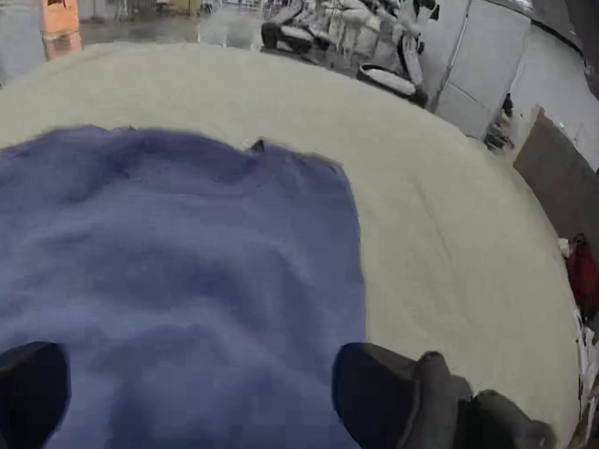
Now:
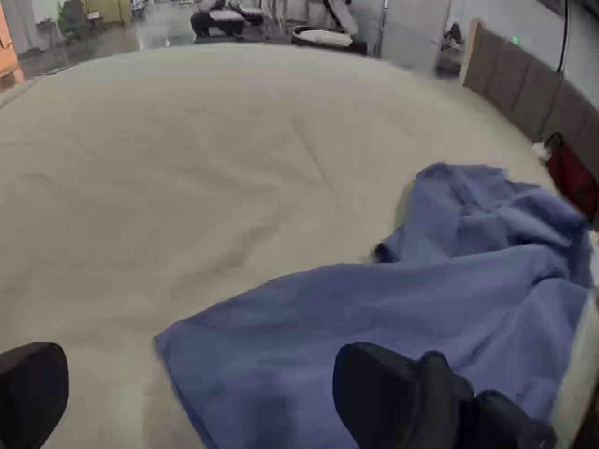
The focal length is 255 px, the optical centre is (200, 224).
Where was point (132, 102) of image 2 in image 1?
[260, 103]
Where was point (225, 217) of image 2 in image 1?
[384, 249]
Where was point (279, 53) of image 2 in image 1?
[370, 93]
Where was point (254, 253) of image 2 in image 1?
[408, 284]
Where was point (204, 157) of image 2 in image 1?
[354, 187]
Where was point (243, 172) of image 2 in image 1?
[386, 211]
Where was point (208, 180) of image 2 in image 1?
[364, 211]
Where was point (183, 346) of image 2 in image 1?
hidden
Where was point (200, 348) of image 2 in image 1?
hidden
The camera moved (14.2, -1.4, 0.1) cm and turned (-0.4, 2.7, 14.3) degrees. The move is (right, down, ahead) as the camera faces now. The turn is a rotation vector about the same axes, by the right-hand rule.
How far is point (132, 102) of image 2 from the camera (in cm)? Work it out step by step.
Match in image 1: (260, 103)
Lens distortion: too large to triangulate
Depth by eye ≈ 38.5 cm
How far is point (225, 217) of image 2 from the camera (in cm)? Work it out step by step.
Match in image 1: (384, 249)
Lens distortion: too large to triangulate
Depth by eye ≈ 20.3 cm
